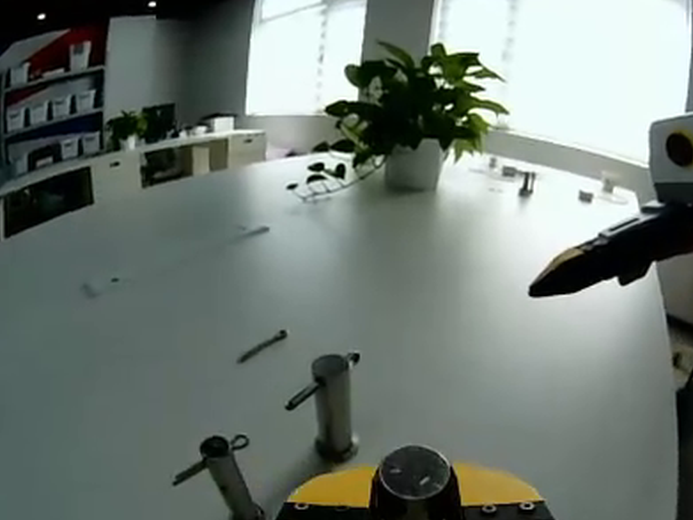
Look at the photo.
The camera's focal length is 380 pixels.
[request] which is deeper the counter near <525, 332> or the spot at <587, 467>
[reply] the counter near <525, 332>
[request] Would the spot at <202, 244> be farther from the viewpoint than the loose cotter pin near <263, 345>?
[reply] yes
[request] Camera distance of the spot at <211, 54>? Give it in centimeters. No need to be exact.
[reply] 426cm
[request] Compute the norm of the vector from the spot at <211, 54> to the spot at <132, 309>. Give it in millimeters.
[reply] 5095mm
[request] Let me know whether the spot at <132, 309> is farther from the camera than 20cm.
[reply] yes
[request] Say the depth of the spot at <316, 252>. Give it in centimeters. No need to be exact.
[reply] 49cm
